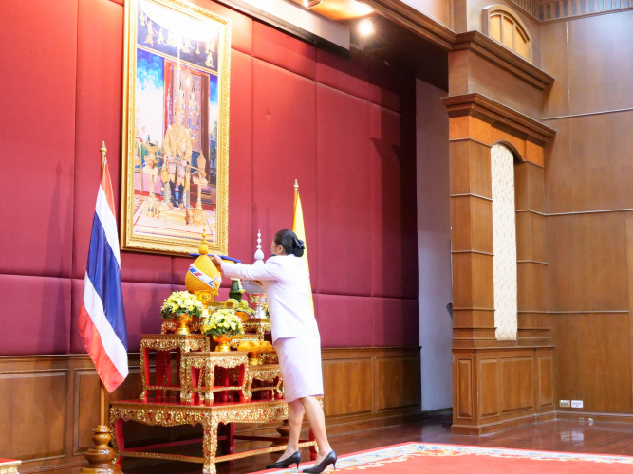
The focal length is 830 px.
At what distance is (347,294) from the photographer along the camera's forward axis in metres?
7.65

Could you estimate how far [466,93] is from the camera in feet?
25.5

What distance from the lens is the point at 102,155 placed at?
5060mm

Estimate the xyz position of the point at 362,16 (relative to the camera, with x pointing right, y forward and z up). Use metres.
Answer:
(0.41, 7.36, 1.97)

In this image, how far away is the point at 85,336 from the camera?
188 inches

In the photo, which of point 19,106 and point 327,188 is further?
point 327,188

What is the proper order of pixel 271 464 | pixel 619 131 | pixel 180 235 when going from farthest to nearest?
1. pixel 619 131
2. pixel 180 235
3. pixel 271 464

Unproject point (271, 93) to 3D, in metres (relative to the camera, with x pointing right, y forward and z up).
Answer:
(-0.37, 6.91, 1.20)

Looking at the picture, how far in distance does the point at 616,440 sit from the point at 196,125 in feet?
14.0

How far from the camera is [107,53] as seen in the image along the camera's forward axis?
5.49 m

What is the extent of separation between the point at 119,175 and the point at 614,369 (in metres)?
5.65

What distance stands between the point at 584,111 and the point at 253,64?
409cm

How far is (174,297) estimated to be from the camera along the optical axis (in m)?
5.12

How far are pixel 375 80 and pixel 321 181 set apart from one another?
148 cm

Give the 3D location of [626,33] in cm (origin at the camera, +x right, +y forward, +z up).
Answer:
(331, 875, 217)

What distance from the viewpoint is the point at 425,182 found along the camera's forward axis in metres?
9.18

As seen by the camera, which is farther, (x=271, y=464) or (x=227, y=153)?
(x=227, y=153)

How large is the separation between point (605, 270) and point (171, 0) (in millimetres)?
5354

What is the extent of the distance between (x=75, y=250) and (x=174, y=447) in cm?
158

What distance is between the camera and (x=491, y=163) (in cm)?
810

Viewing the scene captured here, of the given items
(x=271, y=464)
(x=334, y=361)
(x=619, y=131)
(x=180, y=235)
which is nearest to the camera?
(x=271, y=464)

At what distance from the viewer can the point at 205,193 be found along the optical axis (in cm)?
607

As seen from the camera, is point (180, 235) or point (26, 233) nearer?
point (26, 233)
